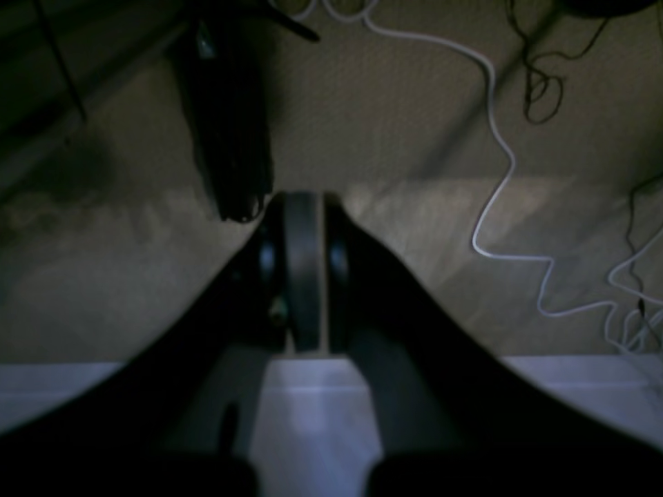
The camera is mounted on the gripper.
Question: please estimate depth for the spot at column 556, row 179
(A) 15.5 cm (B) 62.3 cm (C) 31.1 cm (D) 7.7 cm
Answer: (B)

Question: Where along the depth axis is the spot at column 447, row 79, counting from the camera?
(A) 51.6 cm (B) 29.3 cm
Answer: (A)

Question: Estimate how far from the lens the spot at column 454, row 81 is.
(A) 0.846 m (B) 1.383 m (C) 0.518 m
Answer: (C)

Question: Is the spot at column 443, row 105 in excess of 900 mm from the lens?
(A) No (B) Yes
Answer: (A)

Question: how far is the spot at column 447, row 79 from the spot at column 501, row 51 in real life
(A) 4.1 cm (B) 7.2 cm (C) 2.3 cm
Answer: (B)

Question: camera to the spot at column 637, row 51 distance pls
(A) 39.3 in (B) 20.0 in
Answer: (B)

